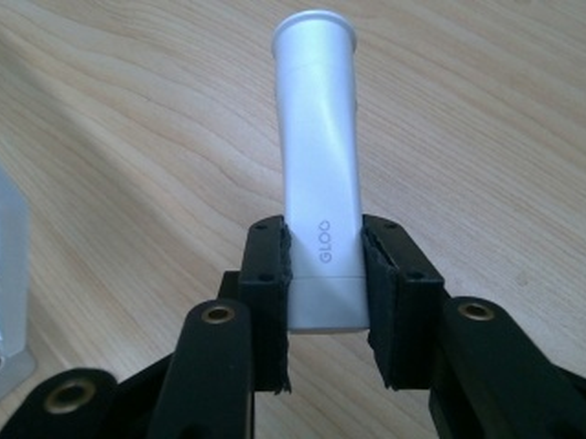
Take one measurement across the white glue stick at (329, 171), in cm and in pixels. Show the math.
True span ≈ 1.6 cm
Endpoints: (284, 173), (356, 170)
Span in the image = √((356 − 284)² + (173 − 170)²) = 72 px
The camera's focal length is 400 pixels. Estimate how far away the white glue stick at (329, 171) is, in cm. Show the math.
Distance from the camera = focal length × true span ÷ span in the image = 400 × 1.6 ÷ 72 = 8.9 cm
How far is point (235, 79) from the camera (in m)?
0.206
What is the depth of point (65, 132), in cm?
19.5
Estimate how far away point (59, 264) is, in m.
0.167
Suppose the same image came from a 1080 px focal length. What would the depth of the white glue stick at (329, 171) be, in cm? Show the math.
Distance from the camera = focal length × true span ÷ span in the image = 1080 × 1.6 ÷ 72 = 24.0 cm
